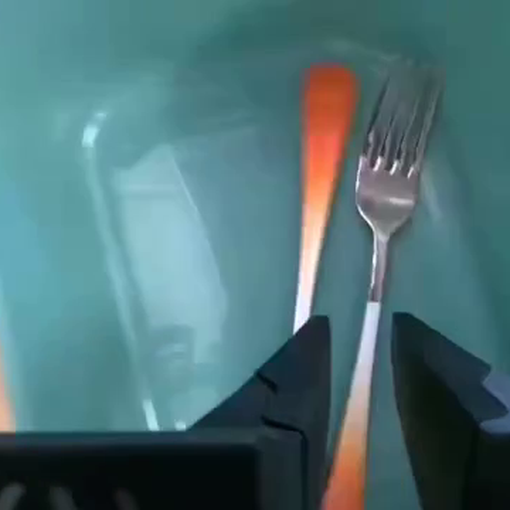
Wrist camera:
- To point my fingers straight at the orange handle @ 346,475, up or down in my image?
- Down
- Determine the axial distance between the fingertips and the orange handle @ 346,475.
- 1.4 cm
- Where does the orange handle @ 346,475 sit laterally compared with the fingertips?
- Left: 0.2 cm
